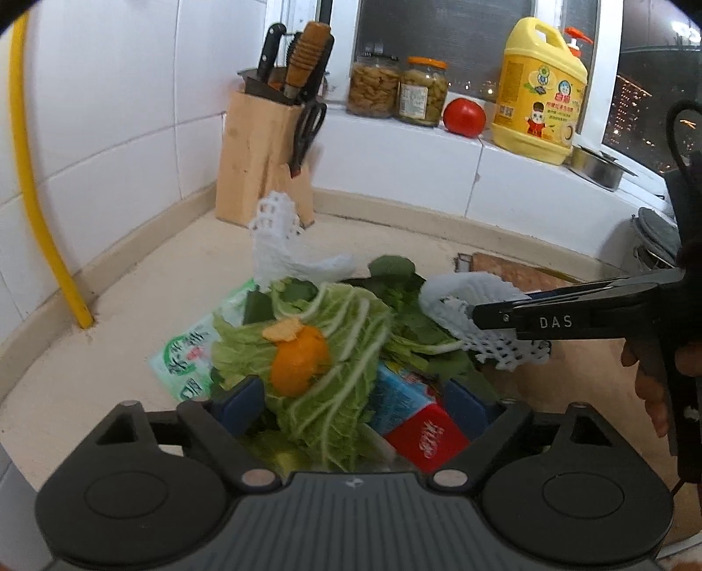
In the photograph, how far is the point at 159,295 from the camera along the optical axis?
35.1cm

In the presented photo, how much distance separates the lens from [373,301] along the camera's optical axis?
0.241 metres

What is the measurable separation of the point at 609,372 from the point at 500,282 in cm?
21.2

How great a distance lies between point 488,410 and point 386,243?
0.412 m

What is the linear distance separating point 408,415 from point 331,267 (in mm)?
115

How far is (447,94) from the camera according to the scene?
46.6 cm

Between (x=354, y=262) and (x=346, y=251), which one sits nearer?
(x=354, y=262)

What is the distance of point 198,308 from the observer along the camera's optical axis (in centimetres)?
34.3

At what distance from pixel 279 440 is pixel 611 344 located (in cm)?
40.2

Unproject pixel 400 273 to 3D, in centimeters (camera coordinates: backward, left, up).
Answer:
(-26.8, -3.9, 2.5)

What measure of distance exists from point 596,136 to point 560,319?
576mm

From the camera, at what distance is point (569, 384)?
0.272 meters

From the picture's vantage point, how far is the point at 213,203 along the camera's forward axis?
537 mm

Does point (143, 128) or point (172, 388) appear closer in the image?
point (172, 388)

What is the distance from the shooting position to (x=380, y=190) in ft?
1.725

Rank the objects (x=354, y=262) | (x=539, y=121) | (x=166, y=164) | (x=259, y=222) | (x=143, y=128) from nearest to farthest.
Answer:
(x=259, y=222) → (x=354, y=262) → (x=143, y=128) → (x=539, y=121) → (x=166, y=164)

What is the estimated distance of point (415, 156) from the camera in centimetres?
47.7

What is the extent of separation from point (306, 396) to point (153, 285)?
0.303 m

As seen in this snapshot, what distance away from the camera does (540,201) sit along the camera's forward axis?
451mm

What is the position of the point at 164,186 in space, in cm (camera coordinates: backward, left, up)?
(-42.6, 29.6, 18.4)

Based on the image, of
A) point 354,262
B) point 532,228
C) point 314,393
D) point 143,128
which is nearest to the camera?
point 314,393

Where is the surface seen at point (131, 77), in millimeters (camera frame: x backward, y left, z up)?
(-273, 290, 296)

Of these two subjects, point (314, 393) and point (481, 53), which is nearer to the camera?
point (314, 393)
